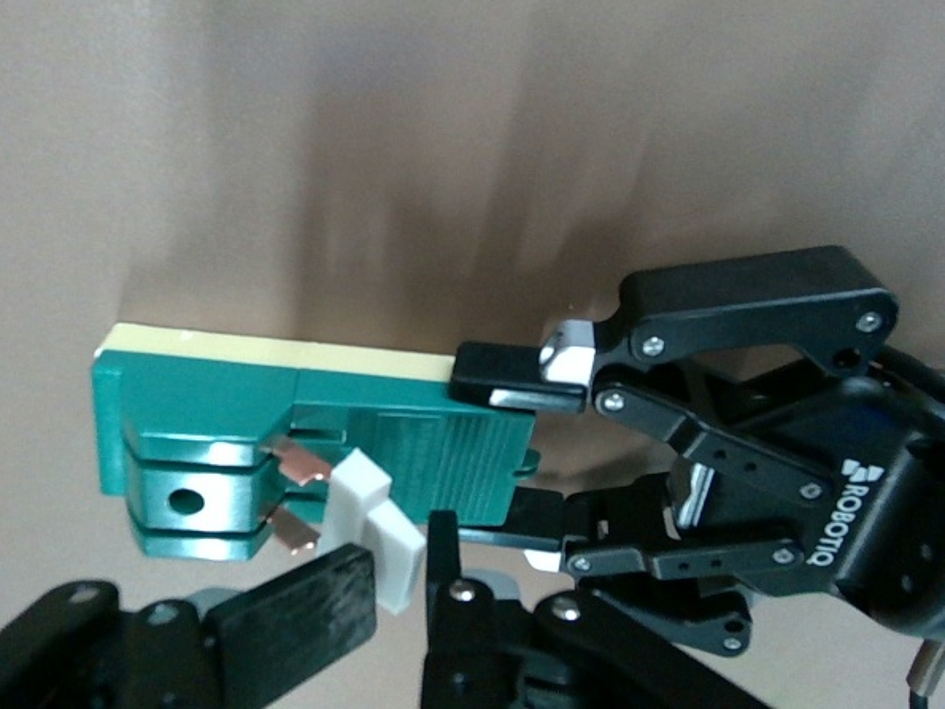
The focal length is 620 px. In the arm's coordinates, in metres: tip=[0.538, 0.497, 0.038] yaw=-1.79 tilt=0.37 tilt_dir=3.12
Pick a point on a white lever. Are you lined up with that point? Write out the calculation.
White lever: at (375, 528)
Where the gripper would land: (398, 506)
Gap right in the picture: about -0.005 m
Gap up in the picture: about 0.024 m (measured in the arm's xy plane; from this camera angle, the point appears below the landing spot)
Picture right, in the arm's axes = (cos(yaw), sin(yaw)) = (cos(-1.79), sin(-1.79)) = (-0.217, -0.976)
Picture up, in the arm's axes = (-sin(yaw), cos(yaw)) = (0.976, -0.217)
Move = gap right * picture right + gap up * picture up = -0.005 * (-0.217, -0.976) + 0.024 * (0.976, -0.217) = (0.025, 0.000) m
Target = tip + move = (0.538, 0.497) + (0.025, 0.000) = (0.563, 0.497) m
Distance to move = sqrt(0.025^2 + 0.000^2) = 0.025 m
Lined up (within 0.02 m)? 0.025 >= 0.02, so no
